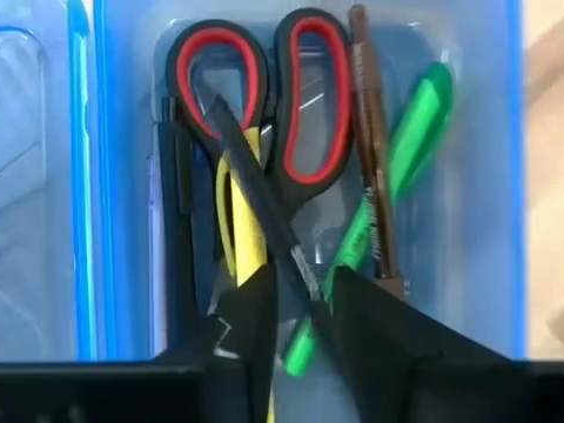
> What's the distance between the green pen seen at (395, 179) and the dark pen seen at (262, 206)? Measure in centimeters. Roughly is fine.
6
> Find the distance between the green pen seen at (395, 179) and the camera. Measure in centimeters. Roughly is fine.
16
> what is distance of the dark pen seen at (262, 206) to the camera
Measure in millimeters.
138
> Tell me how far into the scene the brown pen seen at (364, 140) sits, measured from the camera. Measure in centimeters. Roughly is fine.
15
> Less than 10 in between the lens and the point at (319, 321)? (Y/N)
Y
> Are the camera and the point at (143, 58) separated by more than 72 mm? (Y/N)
Y
